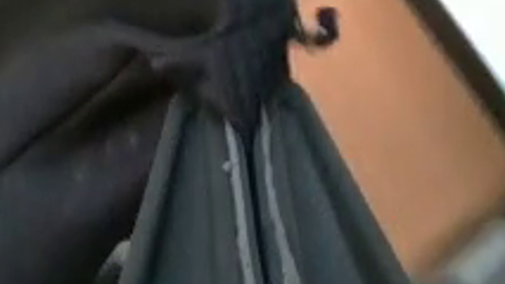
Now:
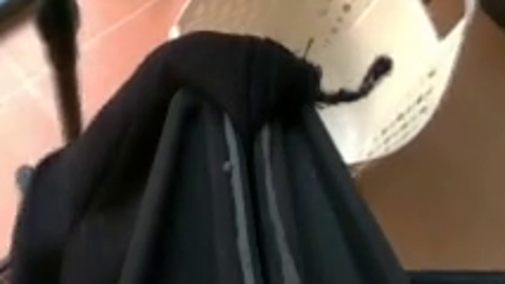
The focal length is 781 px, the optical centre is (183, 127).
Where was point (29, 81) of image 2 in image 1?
out of view
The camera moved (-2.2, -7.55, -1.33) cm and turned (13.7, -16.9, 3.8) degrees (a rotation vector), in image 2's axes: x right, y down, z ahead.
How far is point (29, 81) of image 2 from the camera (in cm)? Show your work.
Same point in image 1: out of view, so can't triangulate
Depth by eye ≈ 150.6 cm
